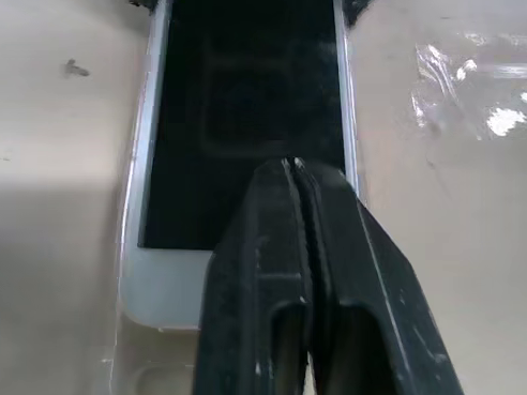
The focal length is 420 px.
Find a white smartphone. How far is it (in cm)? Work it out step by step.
Pixel: (247, 81)
Edges: (137, 118), (355, 148)
Span in pixels = sqrt((355 - 137)**2 + (148 - 118)**2) = 220 px
Real span ~ 5.7 cm
Depth = focal length * real span / span in pixels = 420 * 5.7 / 220 = 10.9 cm
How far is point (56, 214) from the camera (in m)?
0.102
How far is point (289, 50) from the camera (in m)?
0.118
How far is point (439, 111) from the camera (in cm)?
12.8
